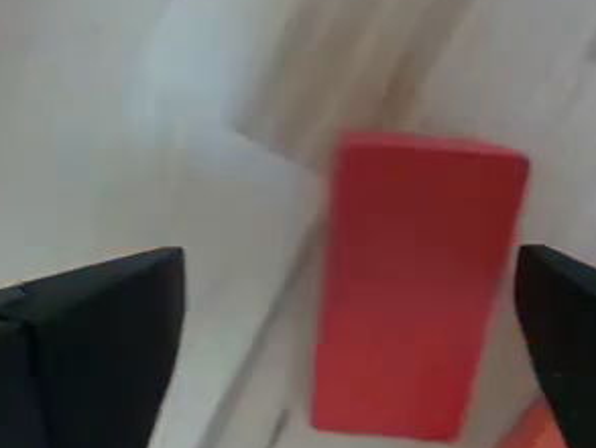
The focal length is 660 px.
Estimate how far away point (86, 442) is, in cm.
6.8
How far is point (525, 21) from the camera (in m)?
0.118
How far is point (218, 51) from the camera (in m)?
0.121
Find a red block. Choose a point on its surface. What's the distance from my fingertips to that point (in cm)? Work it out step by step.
Where the fingertips would meet: at (352, 278), depth ≈ 11.0 cm
Red block: at (428, 194), depth ≈ 9.8 cm
Forward = object depth − fingertip depth = 9.8 − 11.0 = -1.2 cm
Right of the fingertips ≈ 1.0 cm
Down from the fingertips ≈ -1.4 cm
Total distance = √(forward² + right² + down²) = √((-1.2)² + 1.0² + (-1.4)²) = 2.1 cm
